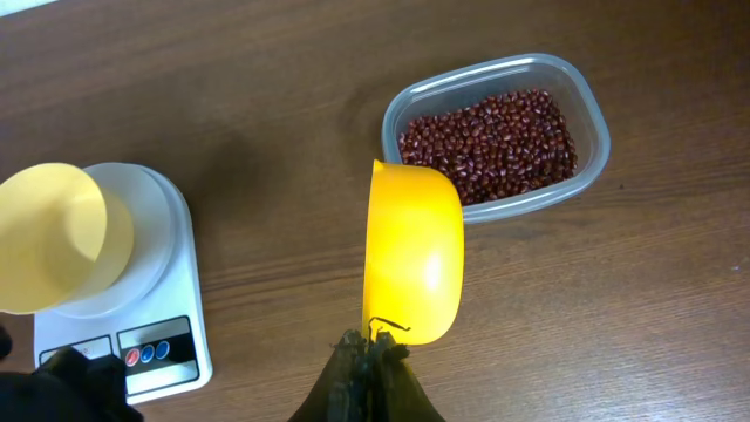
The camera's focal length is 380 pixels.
- distance from camera to the scale (cm)?
= 33.0
- distance from camera to the yellow scoop @ (415, 218) (cm)?
= 9.9
- distance from camera to the bowl @ (447, 93) (cm)?
= 31.0
- Tell me the width of the yellow scoop @ (415, 218) in the real world. Measure in cm.
= 2.6
- How long is the yellow scoop @ (415, 218) in reality (cm)?
= 4.9
